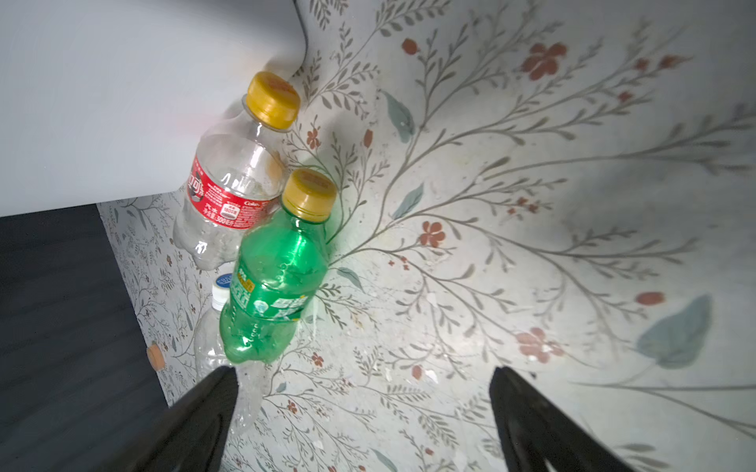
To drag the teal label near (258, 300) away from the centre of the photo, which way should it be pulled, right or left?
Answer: left
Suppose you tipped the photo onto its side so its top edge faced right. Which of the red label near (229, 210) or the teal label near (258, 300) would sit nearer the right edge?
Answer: the red label
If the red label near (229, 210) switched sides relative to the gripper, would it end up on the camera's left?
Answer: no
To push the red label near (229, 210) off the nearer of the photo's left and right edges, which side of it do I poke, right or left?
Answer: right
